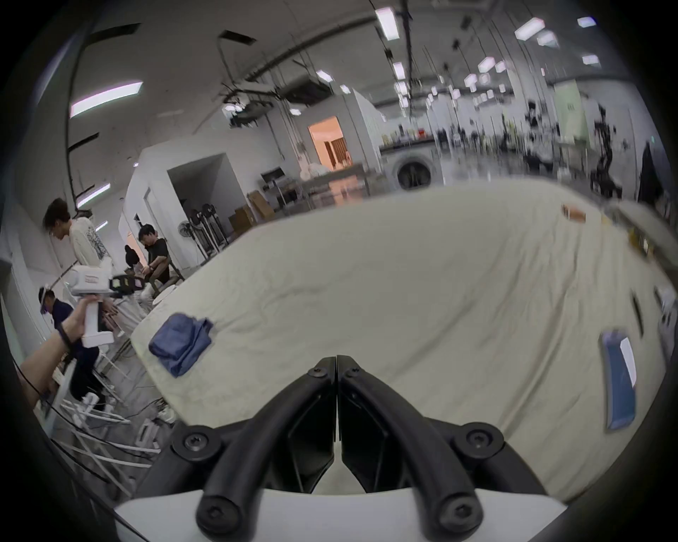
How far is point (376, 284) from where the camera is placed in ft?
1.355

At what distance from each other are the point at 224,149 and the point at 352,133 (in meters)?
4.085

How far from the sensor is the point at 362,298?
0.393m

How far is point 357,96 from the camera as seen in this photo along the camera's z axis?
5009mm

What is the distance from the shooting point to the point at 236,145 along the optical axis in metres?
4.691

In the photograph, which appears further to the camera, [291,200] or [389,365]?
[291,200]

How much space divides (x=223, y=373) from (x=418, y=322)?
1.237 feet

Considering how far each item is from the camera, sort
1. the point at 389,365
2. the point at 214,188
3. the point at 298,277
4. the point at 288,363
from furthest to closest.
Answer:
the point at 214,188, the point at 298,277, the point at 288,363, the point at 389,365

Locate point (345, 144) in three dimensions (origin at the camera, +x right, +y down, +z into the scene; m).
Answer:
(0.227, -4.343, 5.984)

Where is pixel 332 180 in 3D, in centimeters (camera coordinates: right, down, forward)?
(-7.5, -100.3, 206.6)

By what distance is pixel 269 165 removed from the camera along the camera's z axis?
5.866 metres

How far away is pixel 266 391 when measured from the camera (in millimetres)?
269

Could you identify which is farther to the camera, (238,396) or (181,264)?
(181,264)

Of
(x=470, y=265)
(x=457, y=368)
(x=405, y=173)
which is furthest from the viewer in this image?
(x=405, y=173)

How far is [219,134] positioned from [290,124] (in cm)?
255.5

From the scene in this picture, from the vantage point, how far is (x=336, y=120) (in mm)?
5586

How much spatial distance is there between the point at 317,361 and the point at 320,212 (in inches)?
37.42

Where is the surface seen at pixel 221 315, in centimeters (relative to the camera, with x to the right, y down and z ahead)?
(-33.8, 12.6, 50.6)

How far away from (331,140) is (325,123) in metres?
0.664

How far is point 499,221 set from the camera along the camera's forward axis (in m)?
0.447

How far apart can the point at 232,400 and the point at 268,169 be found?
6.971m

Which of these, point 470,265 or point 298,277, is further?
point 298,277

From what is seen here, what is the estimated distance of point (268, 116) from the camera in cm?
527.3
